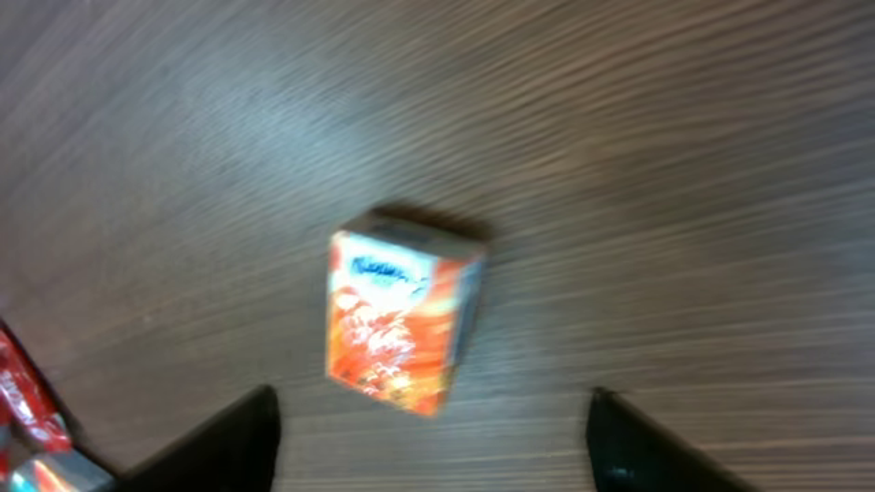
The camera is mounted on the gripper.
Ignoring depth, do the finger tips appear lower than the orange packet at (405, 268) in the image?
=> yes
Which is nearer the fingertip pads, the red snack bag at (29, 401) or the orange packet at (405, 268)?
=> orange packet
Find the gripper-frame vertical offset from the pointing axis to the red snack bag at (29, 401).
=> down: 18.5 cm
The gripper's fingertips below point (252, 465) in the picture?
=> no
